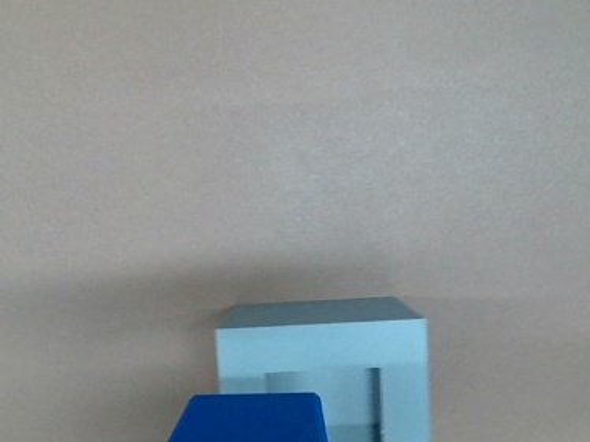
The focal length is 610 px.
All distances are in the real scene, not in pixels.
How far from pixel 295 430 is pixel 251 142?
0.19 m

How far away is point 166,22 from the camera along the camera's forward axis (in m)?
0.34

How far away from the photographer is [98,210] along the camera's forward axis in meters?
0.34

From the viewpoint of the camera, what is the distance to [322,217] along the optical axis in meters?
0.34

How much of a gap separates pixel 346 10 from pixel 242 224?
0.418 ft

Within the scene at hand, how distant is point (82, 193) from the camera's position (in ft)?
1.10

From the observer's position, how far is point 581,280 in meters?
0.34

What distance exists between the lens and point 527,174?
0.34m

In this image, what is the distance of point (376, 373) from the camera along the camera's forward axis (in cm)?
26.4

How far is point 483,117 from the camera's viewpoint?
336mm

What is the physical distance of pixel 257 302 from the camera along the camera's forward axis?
33.6 centimetres

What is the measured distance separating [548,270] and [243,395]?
0.682 feet

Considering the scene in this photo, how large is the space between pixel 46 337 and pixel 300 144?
0.18m

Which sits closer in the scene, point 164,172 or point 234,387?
point 234,387

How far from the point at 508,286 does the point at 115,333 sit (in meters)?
0.22

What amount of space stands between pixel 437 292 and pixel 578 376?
0.09m

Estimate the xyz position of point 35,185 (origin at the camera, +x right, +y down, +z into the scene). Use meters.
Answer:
(-0.143, -0.019, 0.335)

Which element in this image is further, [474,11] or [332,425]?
[474,11]

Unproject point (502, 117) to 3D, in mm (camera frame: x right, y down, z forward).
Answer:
(112, -55, 336)

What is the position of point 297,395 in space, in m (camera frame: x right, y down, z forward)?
(0.001, 0.059, 0.202)
